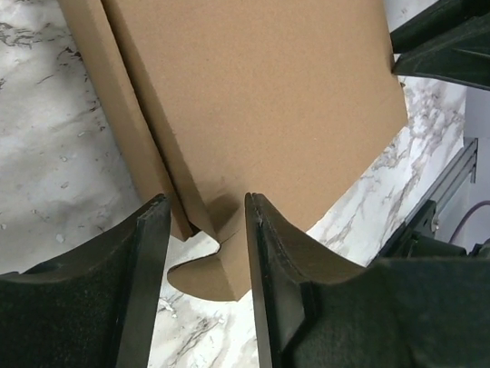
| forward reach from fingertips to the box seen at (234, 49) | 5 cm. |
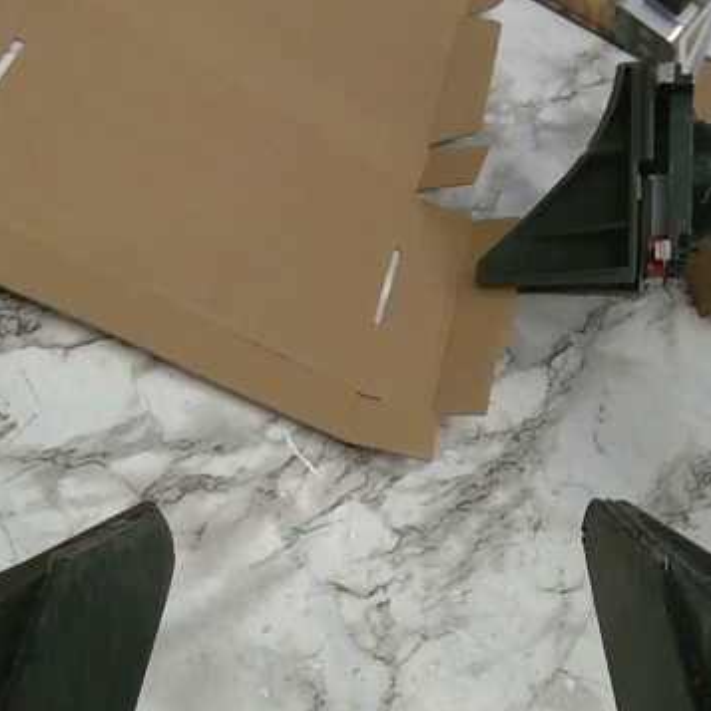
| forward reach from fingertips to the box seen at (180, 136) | 26 cm. |
